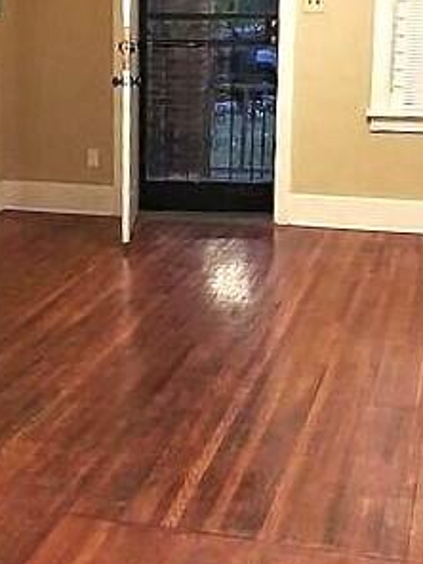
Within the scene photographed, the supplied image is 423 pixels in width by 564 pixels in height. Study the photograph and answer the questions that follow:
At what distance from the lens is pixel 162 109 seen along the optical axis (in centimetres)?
738

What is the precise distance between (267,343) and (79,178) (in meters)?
2.93

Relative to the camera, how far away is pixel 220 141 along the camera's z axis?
291 inches

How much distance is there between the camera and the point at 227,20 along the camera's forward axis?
717cm

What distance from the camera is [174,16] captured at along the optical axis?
7.22 metres

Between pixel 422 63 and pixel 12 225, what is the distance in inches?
98.1

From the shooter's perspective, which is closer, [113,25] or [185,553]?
[185,553]

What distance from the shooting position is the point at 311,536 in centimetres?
293

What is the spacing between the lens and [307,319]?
4879 mm

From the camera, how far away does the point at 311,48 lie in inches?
260

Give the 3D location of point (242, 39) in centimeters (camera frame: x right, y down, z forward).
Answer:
(19, -151, 720)

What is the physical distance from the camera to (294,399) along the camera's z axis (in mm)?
3914

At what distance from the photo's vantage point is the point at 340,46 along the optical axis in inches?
259

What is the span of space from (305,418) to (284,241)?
108 inches

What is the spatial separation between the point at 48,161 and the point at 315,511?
4.48 metres

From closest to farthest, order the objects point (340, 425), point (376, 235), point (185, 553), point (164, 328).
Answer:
point (185, 553), point (340, 425), point (164, 328), point (376, 235)

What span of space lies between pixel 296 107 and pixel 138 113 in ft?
3.08

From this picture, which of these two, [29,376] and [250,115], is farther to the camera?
[250,115]

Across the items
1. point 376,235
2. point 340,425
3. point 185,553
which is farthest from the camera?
point 376,235

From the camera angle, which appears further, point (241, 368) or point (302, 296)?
point (302, 296)

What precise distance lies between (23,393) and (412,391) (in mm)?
1325

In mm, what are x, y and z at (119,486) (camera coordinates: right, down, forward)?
(-255, 564, 3194)

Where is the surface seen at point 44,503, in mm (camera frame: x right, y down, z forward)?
(-441, 587, 3052)
